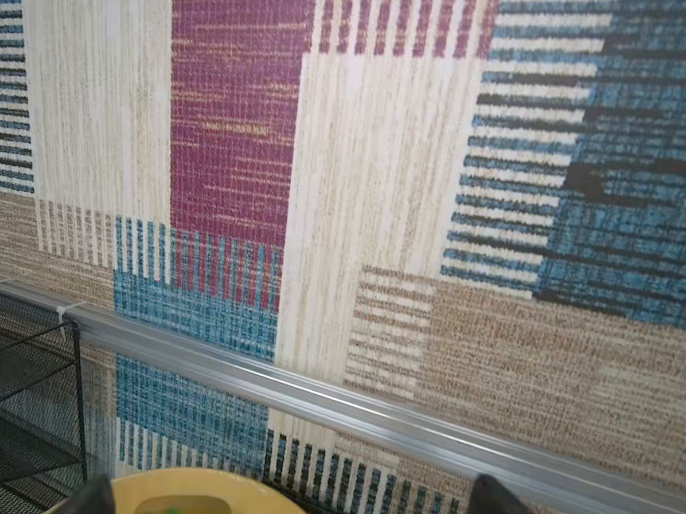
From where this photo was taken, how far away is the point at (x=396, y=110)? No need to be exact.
The depth is 32 centimetres.
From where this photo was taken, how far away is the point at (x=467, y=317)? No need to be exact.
The depth is 34 centimetres.
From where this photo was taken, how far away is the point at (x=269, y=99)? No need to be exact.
The depth is 34 centimetres.
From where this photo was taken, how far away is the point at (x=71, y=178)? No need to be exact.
The depth is 41 centimetres.
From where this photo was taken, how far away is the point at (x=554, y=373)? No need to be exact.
The depth is 33 centimetres.
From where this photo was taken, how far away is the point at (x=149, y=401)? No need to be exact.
The depth is 44 centimetres.
